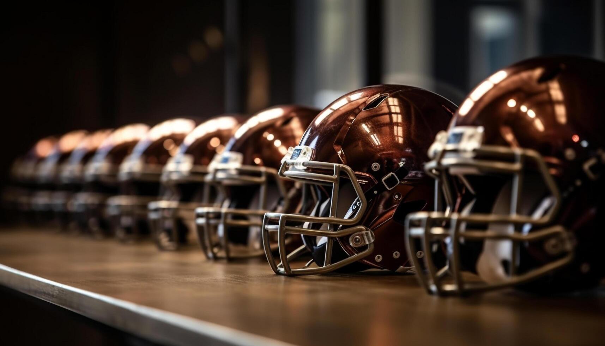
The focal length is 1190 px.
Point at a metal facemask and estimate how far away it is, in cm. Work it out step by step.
Pixel: (485, 217)
Edge pixels: (466, 292), (502, 147)
Size in pixels = √((502 - 466)² + (292 - 147)²) = 149 px
True size ≈ 17.1 cm
Distance = focal length · true size / size in pixels = 1190 · 17.1 / 149 = 136.6 cm
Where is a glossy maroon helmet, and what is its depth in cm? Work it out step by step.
Pixel: (359, 179)
Edge pixels: (303, 274), (413, 88)
Size in pixels = √((413 - 303)² + (274 - 88)²) = 216 px
True size ≈ 28.7 cm
Distance = focal length · true size / size in pixels = 1190 · 28.7 / 216 = 158.1 cm
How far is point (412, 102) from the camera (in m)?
1.62
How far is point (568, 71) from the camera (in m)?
1.41
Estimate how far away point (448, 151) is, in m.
1.37
